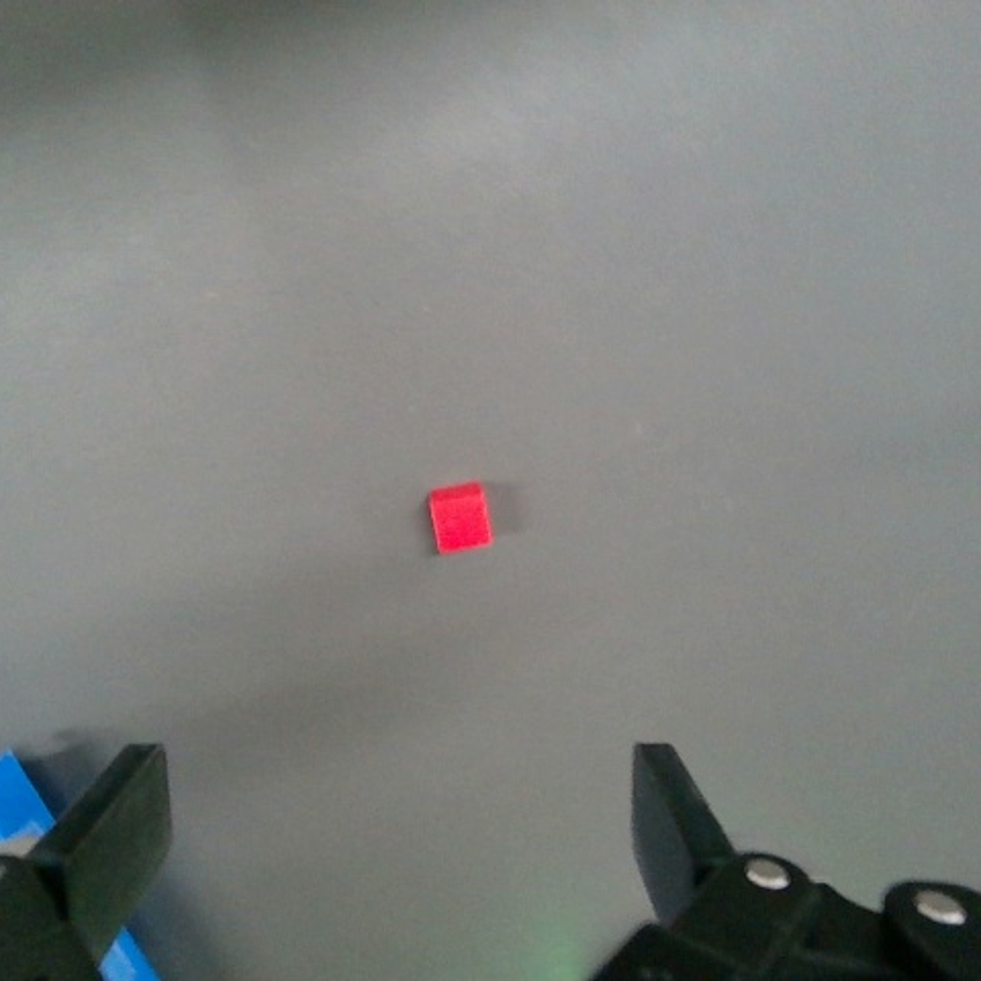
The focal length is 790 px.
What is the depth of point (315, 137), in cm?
49.5
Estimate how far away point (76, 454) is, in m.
0.537
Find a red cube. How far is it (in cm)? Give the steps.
Position in the image: (460, 520)
Opposite edges: (455, 487), (465, 548)
Apparent size = √((465 − 455)² + (548 − 487)²) = 62 px
Real size ≈ 4.1 cm
Distance from the camera = focal length × real size / apparent size = 790 × 4.1 / 62 = 52.2 cm
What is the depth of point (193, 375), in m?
0.527
